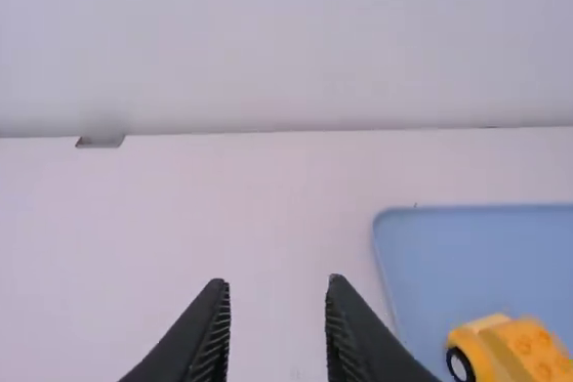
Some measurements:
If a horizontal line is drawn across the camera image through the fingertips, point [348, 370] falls below it.
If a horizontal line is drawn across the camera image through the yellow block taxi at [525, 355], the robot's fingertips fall above it.
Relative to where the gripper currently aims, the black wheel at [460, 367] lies 134 mm to the right and 196 mm down.
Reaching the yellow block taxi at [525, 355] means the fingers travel 158 mm to the right, 155 mm down and 101 mm forward.
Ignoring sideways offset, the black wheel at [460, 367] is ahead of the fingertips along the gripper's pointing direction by 123 mm.
